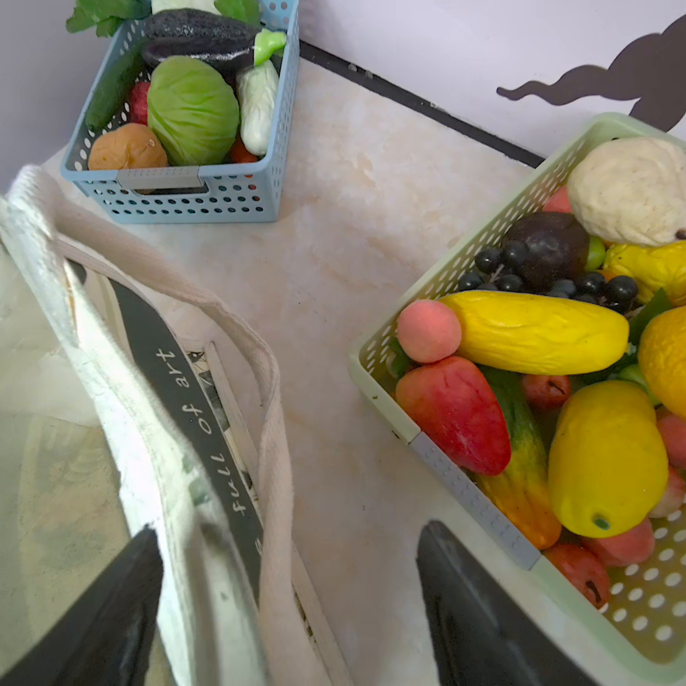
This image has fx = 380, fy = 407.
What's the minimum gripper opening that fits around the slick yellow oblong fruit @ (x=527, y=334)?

4.7 cm

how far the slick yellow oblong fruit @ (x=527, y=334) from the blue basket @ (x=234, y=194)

27.4 cm

